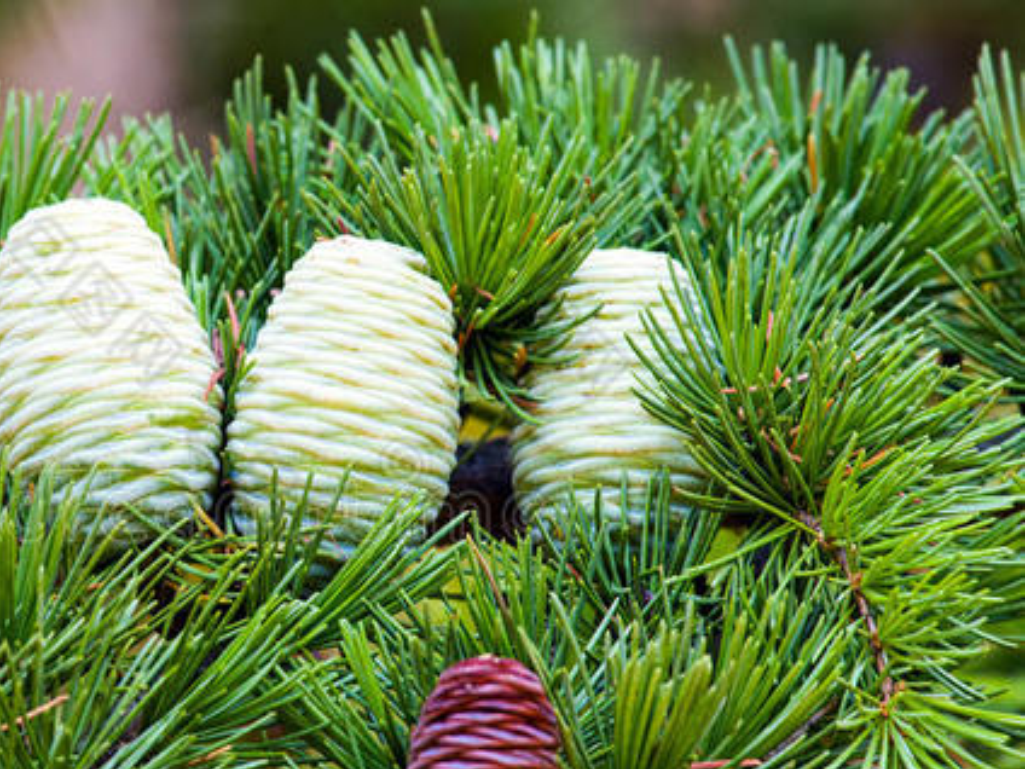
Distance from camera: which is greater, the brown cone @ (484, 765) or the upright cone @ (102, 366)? The upright cone
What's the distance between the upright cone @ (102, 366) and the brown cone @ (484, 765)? 14.8 cm
